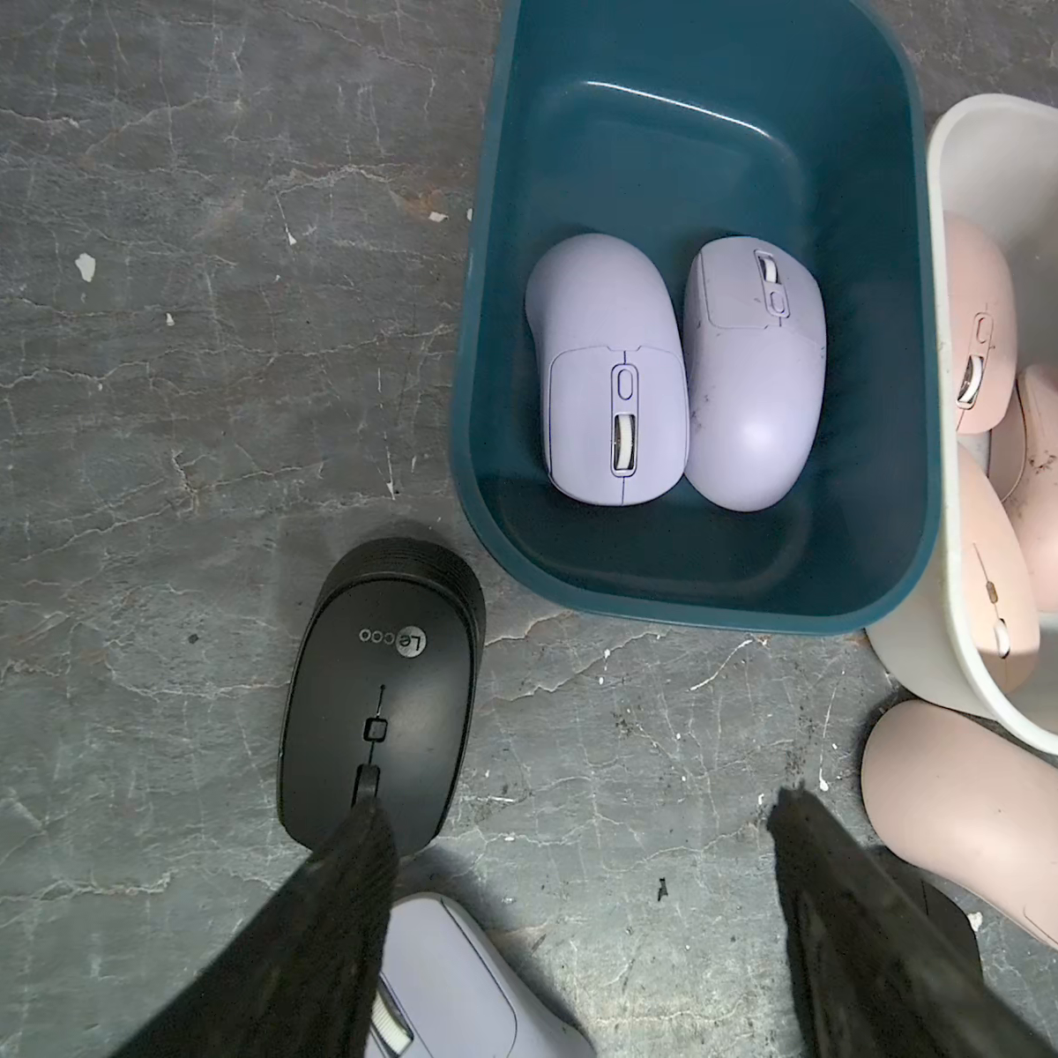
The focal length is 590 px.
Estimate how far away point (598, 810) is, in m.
0.223
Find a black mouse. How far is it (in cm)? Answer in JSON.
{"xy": [391, 651], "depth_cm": 19.1}
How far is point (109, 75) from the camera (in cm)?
23.7
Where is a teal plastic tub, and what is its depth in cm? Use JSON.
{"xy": [685, 122], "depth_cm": 28.4}
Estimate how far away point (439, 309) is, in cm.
24.7
